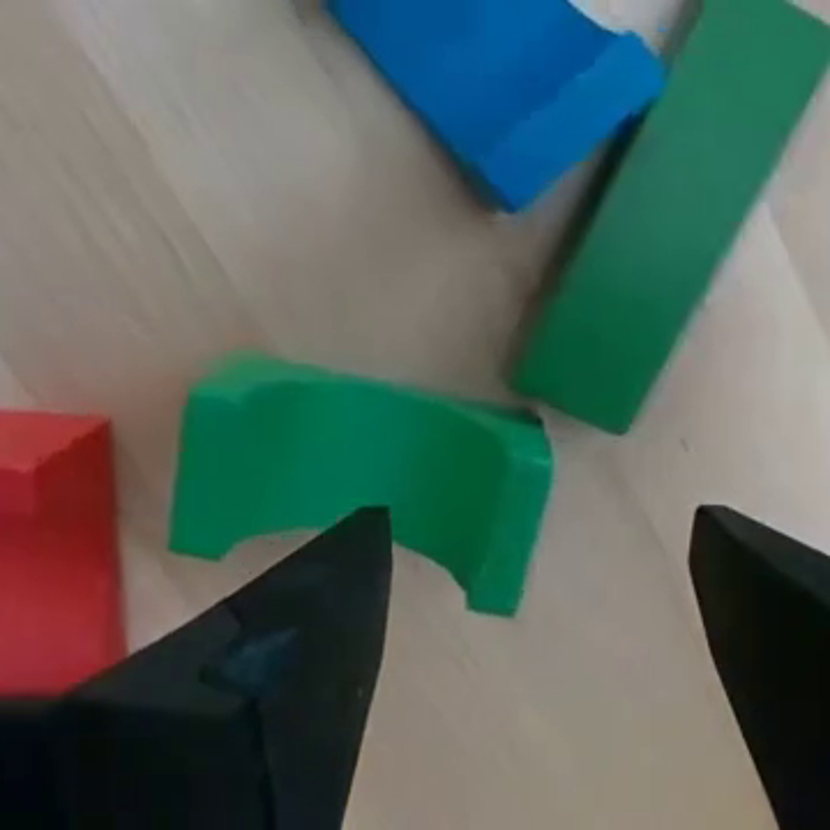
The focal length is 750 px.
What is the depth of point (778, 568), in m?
0.079
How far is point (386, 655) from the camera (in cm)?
7.7
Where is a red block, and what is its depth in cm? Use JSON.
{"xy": [3, 542], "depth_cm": 13.1}
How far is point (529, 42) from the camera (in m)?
0.111
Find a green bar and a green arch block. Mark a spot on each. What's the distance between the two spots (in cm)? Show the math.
Green bar: pixel (678, 208), depth ≈ 12.4 cm
Green arch block: pixel (360, 471), depth ≈ 13.2 cm
Difference in the image plane ≈ 7.0 cm
Depth difference = 13.2 − 12.4 = 0.8 cm
Total distance = √(difference in the image plane² + depth difference²) = √(7.0² + 0.8²) = 7.0 cm
